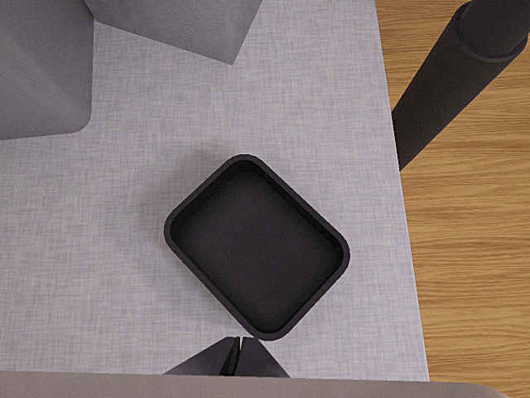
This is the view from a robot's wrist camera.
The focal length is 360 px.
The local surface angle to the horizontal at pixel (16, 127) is 90 degrees.
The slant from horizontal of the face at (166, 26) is 90 degrees.
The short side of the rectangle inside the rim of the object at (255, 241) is 113 mm.
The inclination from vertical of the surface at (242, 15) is 0 degrees.
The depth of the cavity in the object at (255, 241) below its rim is 36 mm.
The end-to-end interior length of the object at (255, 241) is 147 mm.
